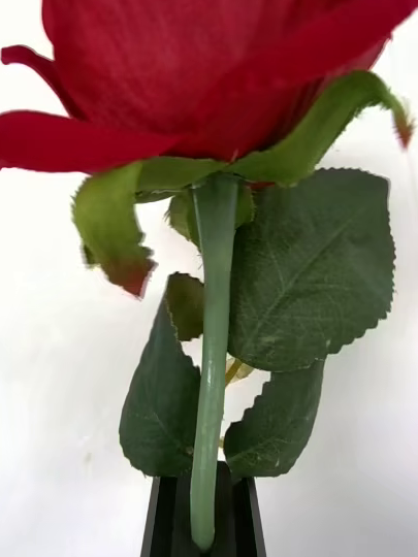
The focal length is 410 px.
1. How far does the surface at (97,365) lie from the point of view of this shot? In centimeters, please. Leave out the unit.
18.4
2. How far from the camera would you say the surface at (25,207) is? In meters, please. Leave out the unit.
0.182
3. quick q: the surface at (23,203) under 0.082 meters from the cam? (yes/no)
No
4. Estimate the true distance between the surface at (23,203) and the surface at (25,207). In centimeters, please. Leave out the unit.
0.2
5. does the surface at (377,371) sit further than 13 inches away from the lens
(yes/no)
No
